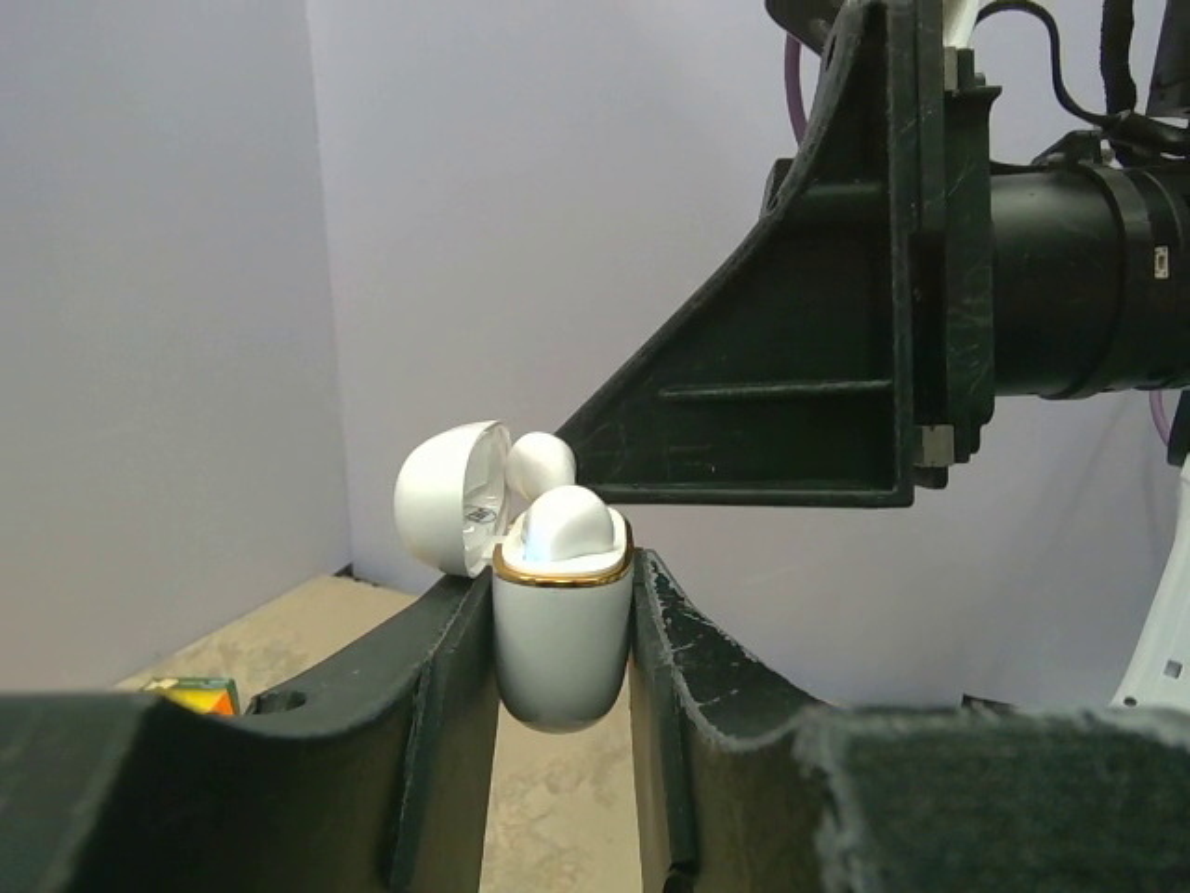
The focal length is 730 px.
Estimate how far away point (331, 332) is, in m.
0.860
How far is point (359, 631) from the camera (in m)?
0.772
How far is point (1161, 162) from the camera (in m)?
0.174
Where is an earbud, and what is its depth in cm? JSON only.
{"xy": [540, 466], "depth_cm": 14.0}
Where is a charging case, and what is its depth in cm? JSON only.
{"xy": [560, 562], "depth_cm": 11.0}
